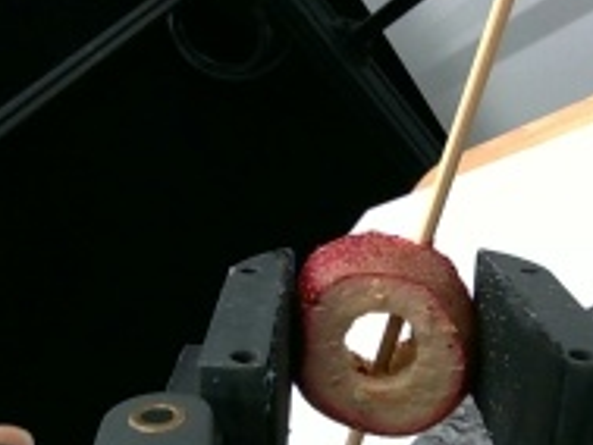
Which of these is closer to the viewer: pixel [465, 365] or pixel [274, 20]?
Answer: Pixel [465, 365].
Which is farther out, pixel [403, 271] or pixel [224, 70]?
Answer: Pixel [224, 70].
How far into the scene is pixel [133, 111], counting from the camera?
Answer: Around 1.48 m.
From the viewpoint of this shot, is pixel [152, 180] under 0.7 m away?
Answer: No.
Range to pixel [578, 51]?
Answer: Around 1.58 m.
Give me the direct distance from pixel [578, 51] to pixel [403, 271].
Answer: Around 1.66 m.
